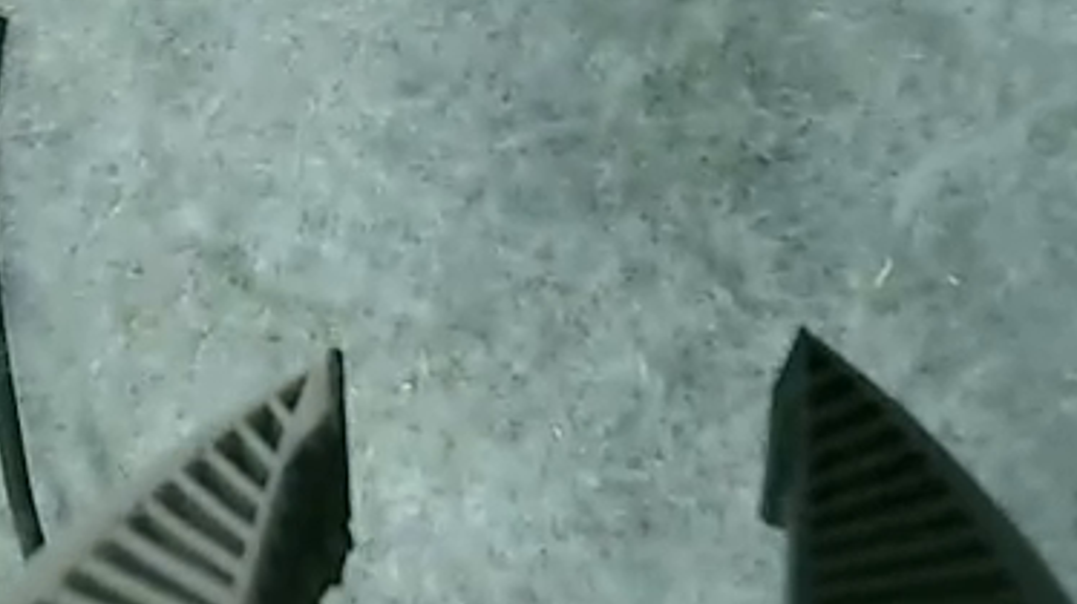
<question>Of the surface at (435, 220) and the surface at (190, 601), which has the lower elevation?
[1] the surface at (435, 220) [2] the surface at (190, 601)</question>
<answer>1</answer>
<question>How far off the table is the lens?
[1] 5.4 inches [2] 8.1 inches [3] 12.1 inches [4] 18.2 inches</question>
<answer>2</answer>
